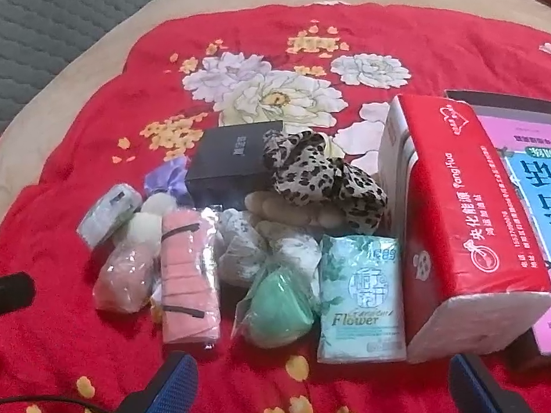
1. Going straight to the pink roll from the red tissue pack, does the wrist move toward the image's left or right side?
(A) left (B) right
A
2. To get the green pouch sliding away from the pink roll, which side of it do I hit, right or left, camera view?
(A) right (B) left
B
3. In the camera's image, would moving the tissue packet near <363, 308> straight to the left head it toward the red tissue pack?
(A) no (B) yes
A
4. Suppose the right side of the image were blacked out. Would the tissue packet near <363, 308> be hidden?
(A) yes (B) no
A
